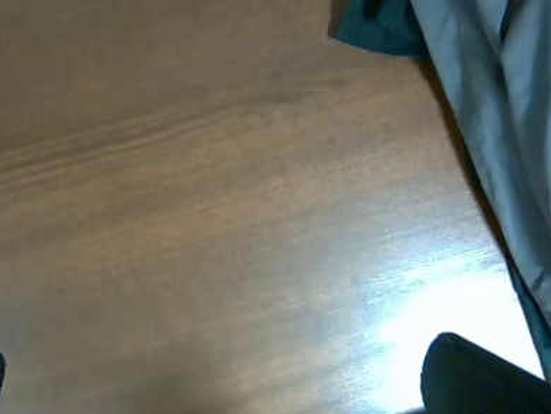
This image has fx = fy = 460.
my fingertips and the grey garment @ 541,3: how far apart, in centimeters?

approx. 39.6 centimeters

